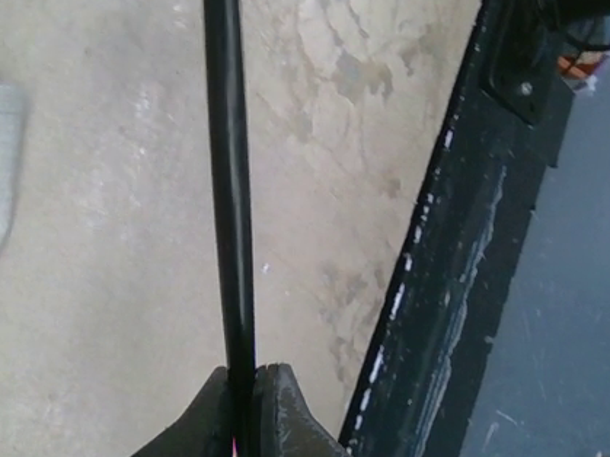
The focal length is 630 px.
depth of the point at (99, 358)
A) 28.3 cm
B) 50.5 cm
A
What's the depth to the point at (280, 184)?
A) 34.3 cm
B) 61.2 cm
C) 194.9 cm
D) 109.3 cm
A
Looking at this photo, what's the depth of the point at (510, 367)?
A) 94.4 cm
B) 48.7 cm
B
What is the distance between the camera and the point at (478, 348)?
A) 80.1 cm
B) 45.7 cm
B
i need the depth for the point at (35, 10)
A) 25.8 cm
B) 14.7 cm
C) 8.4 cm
A
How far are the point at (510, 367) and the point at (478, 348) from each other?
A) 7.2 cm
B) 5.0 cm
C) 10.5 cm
B
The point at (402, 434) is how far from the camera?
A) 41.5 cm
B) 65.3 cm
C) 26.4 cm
A
